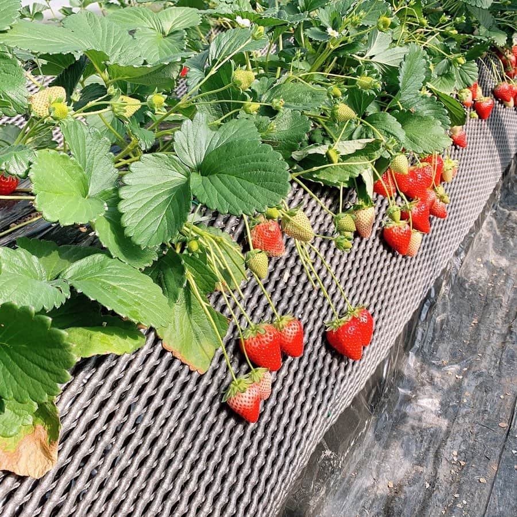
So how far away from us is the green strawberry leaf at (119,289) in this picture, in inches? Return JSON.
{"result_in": 23.1}
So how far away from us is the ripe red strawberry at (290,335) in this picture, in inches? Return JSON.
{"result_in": 29.1}
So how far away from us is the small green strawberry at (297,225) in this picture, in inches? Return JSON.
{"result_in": 30.6}
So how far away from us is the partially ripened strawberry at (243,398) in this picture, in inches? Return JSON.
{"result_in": 27.1}
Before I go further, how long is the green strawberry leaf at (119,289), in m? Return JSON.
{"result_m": 0.081}
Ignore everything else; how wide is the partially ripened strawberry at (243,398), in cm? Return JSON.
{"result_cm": 2.8}
